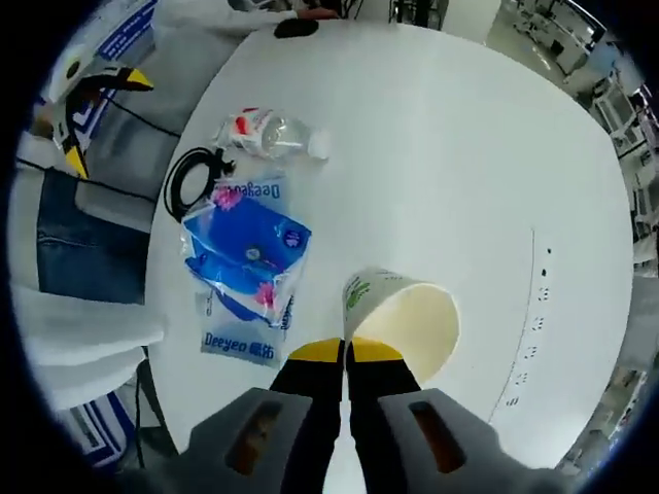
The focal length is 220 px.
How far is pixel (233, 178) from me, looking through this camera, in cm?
About 25.0 centimetres.
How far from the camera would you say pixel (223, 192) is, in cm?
About 21.9 centimetres.
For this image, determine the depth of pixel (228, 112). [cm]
About 27.3 centimetres.
